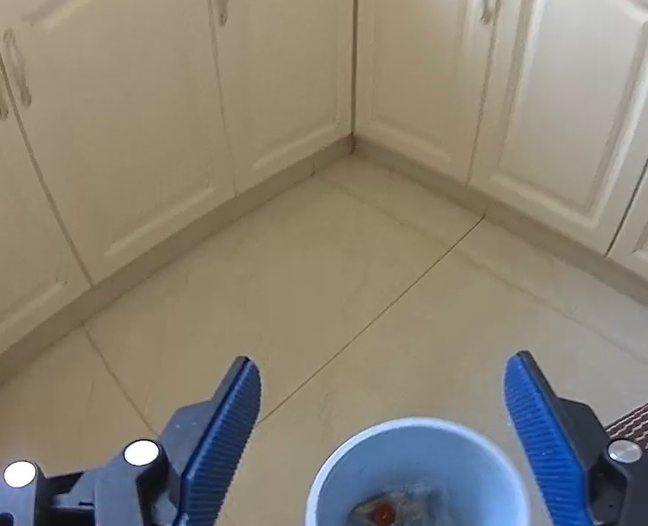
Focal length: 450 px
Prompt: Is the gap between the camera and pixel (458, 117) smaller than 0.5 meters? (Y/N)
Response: N

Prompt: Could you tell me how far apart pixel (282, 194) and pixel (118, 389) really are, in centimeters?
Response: 69.1 centimeters

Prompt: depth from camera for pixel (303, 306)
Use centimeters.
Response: 97.4 centimeters

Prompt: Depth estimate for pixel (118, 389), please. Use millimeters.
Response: 833 millimeters

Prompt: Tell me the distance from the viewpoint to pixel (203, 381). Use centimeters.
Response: 84.6 centimeters

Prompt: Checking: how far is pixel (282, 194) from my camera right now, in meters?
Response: 1.255 meters

